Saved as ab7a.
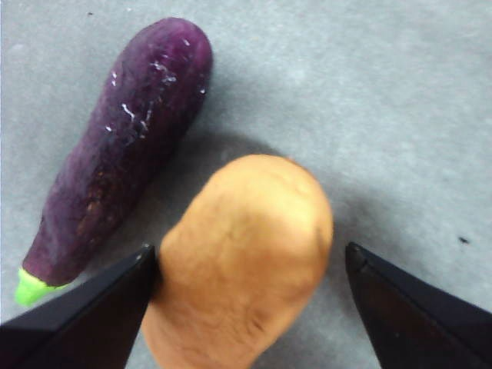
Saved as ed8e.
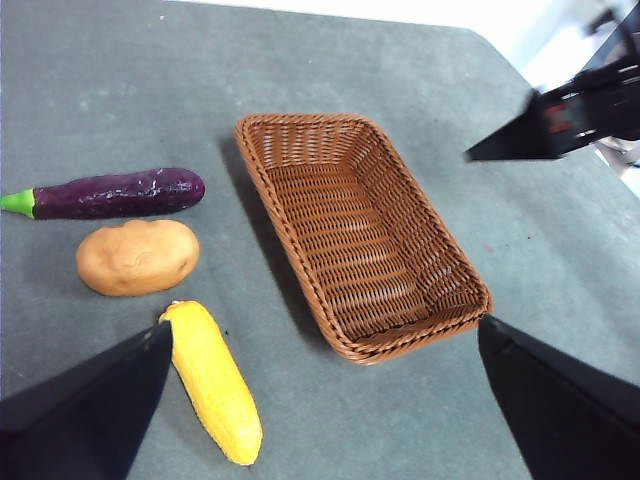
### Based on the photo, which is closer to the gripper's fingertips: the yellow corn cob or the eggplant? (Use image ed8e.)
yellow corn cob

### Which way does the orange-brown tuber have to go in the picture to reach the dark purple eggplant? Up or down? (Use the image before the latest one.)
up

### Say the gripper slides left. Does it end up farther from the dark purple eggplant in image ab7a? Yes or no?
no

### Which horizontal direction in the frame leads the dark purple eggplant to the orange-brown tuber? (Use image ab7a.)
right

